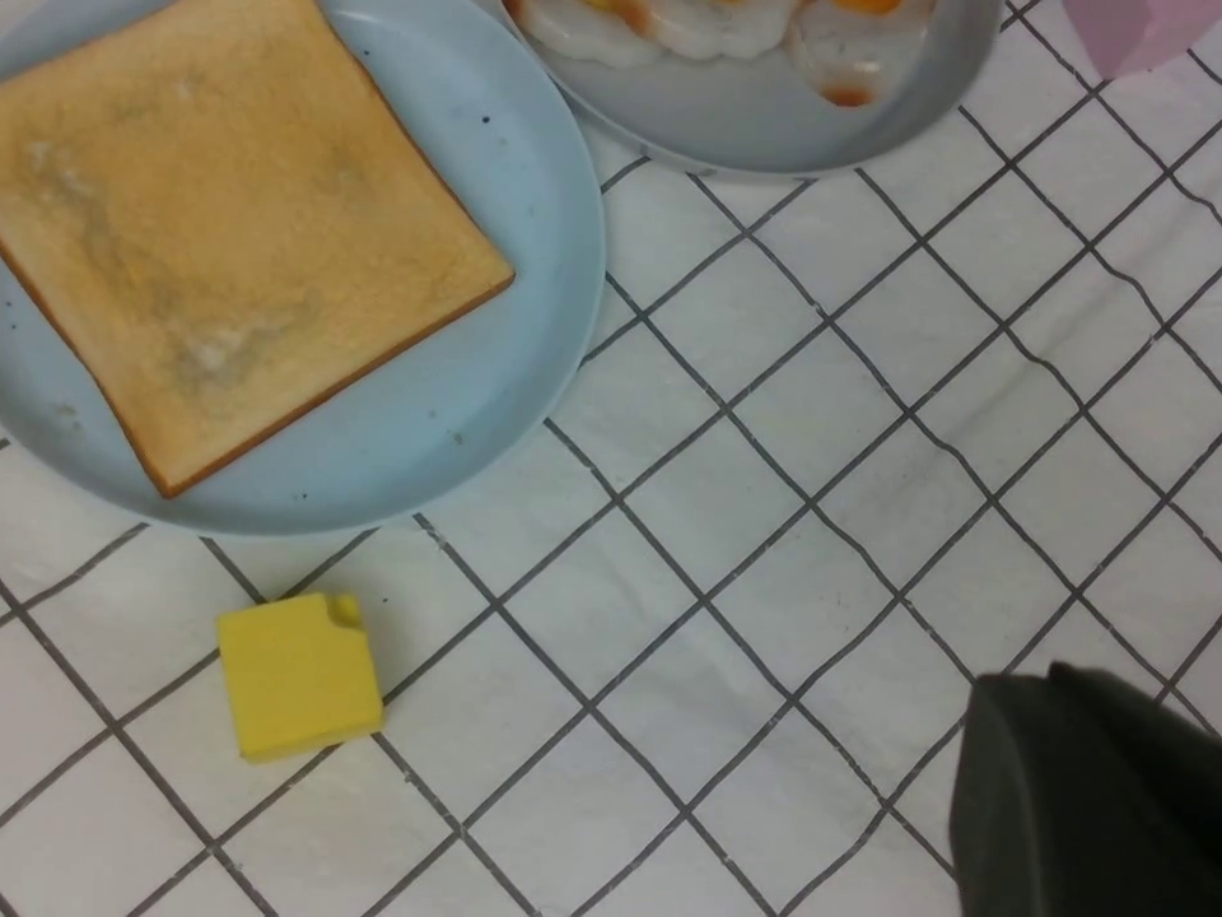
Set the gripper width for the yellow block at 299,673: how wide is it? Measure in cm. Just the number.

3.5

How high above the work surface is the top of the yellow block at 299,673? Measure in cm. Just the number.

3.4

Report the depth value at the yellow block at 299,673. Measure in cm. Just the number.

28.5

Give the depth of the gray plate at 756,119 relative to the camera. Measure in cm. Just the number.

38.9

